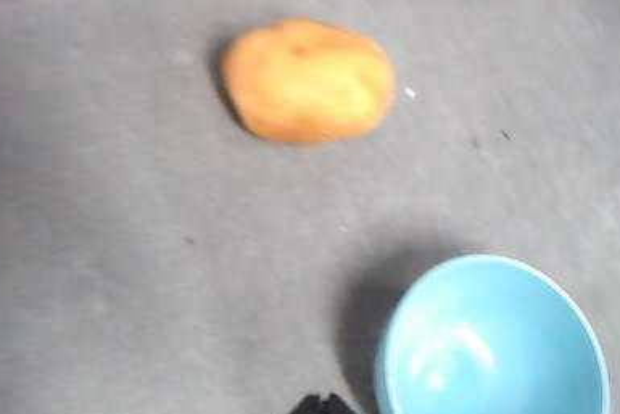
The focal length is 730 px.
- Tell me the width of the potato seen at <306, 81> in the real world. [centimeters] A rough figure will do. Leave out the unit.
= 6
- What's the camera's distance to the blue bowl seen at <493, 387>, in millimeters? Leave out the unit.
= 396
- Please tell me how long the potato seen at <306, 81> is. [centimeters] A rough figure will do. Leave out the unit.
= 9
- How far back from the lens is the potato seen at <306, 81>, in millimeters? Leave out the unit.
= 366
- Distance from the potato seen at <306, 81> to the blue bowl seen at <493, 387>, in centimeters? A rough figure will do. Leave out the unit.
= 19
